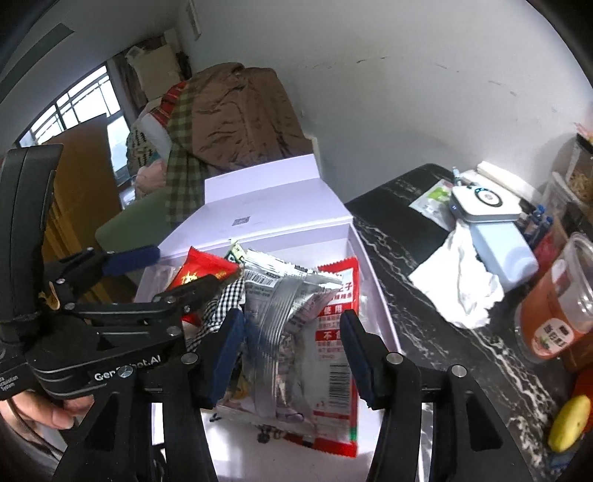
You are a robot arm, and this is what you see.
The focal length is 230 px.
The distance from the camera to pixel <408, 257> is 23 cm.
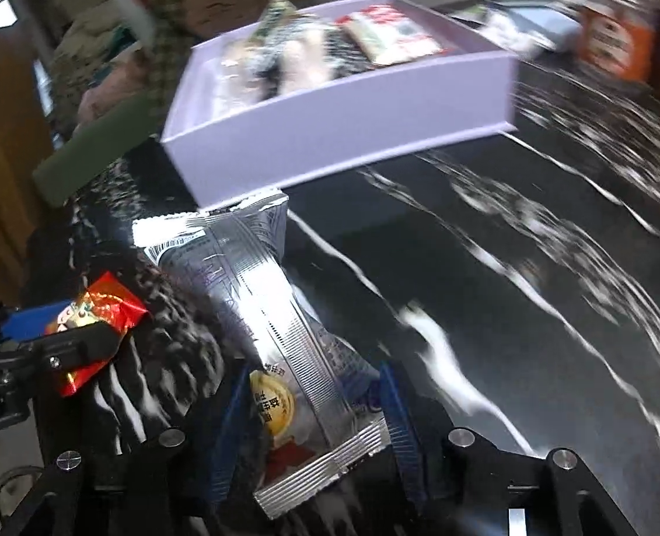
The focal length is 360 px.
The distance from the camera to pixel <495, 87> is 19 cm.
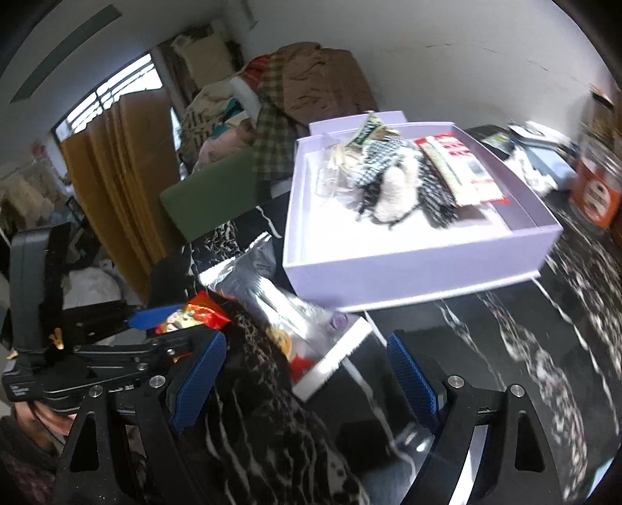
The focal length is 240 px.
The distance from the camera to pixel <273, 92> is 58 cm.
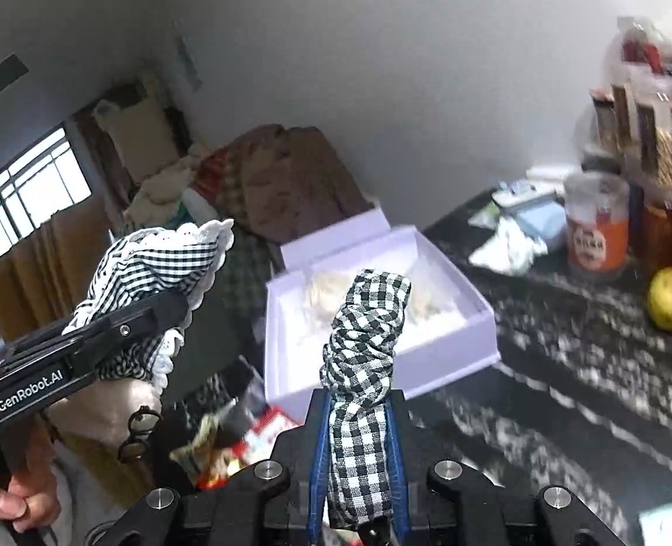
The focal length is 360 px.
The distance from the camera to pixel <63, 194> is 342 cm.
